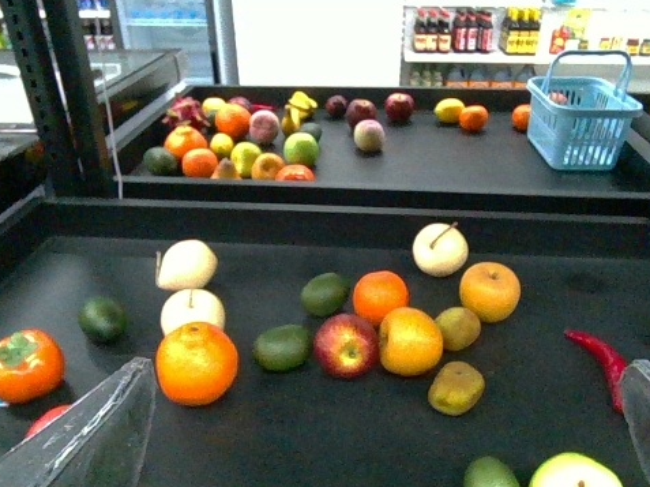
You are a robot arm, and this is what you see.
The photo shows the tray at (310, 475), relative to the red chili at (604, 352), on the left.
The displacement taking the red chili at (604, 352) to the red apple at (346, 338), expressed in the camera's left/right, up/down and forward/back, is 34.4 cm left, 2.4 cm up and 3.2 cm back.
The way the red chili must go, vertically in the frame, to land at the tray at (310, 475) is down.
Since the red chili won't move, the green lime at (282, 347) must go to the right in the image to meet it.
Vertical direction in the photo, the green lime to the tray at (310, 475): down.
